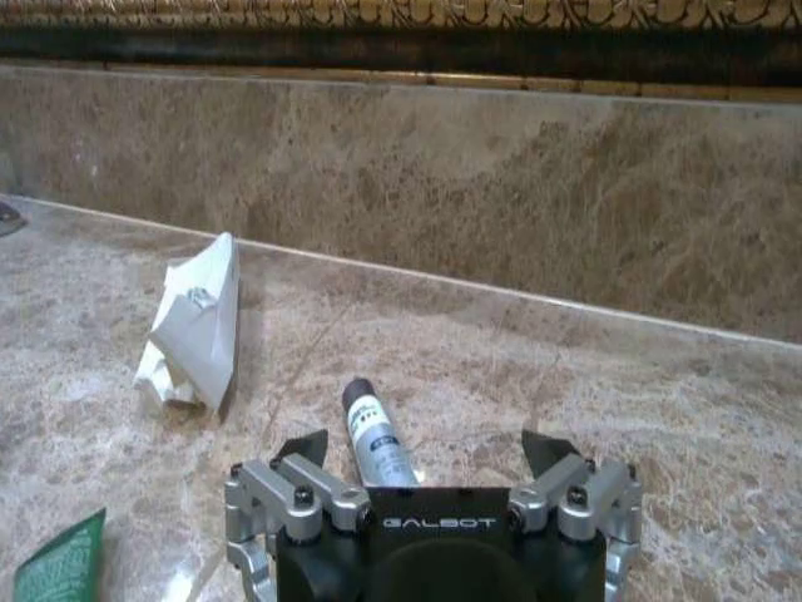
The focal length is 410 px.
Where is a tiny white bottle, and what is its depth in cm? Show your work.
Position in the image: (374, 439)
Edge pixels: (352, 446), (393, 429)
Size in the image = √((393 - 352)² + (446 - 429)²) = 44 px
Actual size ≈ 2.4 cm
Depth = focal length · actual size / size in the image = 410 · 2.4 / 44 = 22.4 cm
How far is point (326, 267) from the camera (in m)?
0.39
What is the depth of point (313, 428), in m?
0.25
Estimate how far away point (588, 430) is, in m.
0.24
